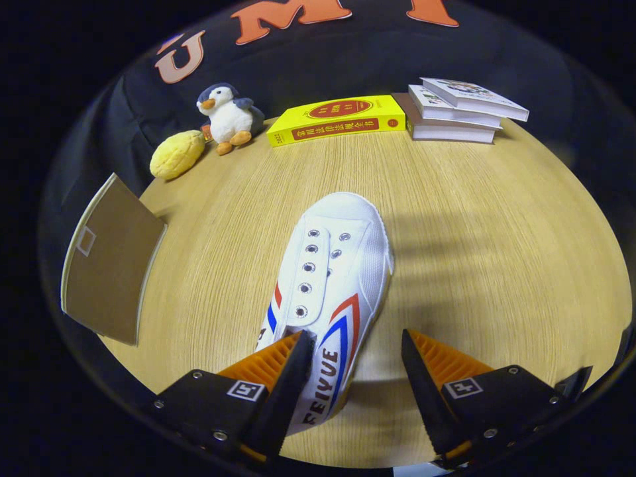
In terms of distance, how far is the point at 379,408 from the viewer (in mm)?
114

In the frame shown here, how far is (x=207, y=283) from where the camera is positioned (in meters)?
0.24

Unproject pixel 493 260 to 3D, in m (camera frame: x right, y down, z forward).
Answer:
(0.164, 0.023, 0.155)

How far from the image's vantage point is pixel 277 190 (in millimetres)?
304

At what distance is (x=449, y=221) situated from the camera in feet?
0.64

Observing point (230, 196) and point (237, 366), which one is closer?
point (237, 366)

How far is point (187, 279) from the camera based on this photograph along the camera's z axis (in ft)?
0.84

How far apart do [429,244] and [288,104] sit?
694 millimetres

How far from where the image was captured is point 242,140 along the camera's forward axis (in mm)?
442

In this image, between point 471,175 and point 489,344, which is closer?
point 489,344

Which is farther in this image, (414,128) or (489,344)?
(414,128)

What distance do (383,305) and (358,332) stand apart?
0.05 m

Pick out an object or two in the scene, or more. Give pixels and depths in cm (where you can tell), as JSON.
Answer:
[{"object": "storage box", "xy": [108, 265]}, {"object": "flat yellow book", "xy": [337, 119], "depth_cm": 33.9}, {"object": "penguin plush", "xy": [228, 116], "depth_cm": 40.6}, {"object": "wooden table", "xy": [485, 252], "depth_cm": 16.3}, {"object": "white canvas shoe", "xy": [334, 265], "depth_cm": 15.7}, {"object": "yellow bun-like toy", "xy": [176, 154]}]

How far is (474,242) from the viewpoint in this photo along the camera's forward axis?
17.3 centimetres

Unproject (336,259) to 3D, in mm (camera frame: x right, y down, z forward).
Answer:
(14, 18, 159)

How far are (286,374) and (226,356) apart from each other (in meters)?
0.13

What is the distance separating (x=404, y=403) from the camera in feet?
0.36
